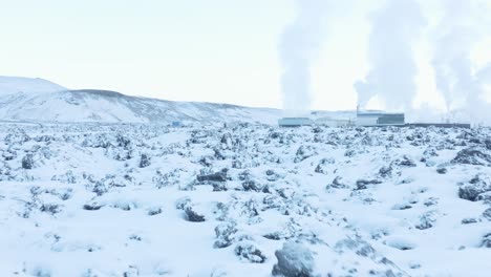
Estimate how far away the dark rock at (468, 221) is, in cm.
1089.1
